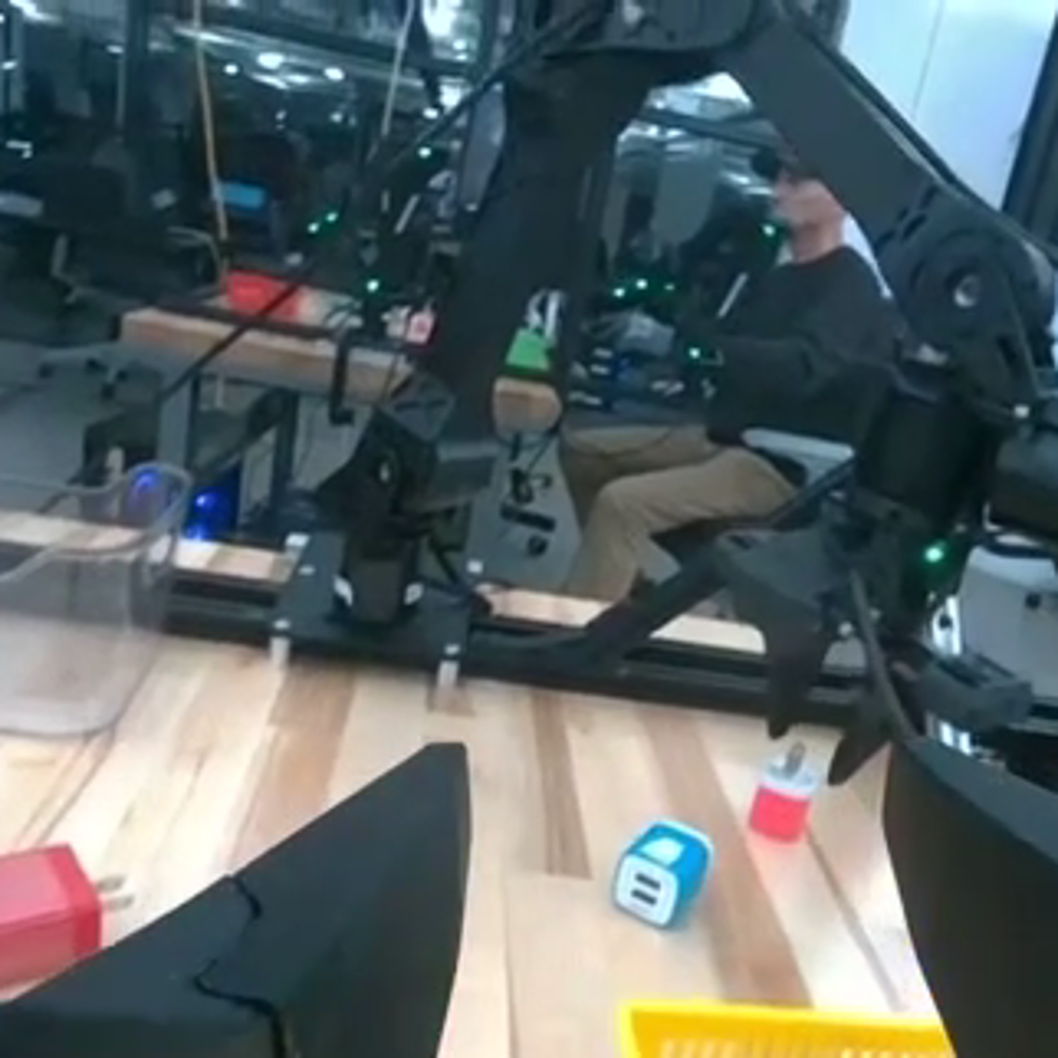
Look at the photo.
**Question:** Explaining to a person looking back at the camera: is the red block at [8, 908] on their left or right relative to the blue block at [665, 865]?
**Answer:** right

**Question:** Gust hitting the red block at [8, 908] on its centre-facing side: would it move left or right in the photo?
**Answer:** left

